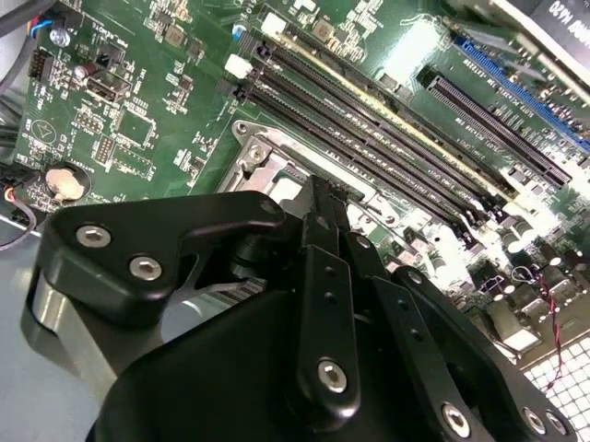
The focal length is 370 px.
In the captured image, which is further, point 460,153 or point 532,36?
point 460,153

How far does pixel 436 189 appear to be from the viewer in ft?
0.62

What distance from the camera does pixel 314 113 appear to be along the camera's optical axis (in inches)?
6.72

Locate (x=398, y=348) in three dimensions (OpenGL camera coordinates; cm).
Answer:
(2.2, -2.8, -7.8)

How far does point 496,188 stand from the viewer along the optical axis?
0.18m

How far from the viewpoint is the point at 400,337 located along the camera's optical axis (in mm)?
80

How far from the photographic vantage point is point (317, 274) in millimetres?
89

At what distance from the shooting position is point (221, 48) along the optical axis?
160 millimetres

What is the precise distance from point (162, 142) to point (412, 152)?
0.413ft

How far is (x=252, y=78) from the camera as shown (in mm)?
159

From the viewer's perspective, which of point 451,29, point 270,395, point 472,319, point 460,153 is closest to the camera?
point 270,395

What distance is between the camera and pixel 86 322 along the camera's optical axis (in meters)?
0.07

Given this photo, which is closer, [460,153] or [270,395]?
[270,395]

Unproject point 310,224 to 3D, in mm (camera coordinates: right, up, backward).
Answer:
(5, -2, -117)

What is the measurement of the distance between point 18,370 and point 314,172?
263 millimetres

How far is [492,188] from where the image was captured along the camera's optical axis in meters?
0.18

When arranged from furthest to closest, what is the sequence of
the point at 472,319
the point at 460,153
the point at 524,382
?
the point at 472,319
the point at 460,153
the point at 524,382

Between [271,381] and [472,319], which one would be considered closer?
[271,381]

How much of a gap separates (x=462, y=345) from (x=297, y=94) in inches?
4.77

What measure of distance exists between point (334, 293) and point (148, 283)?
0.04m

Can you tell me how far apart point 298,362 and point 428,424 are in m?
0.03

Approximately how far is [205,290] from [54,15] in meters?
0.13

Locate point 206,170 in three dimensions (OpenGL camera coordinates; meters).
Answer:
(-0.046, 0.026, -0.193)
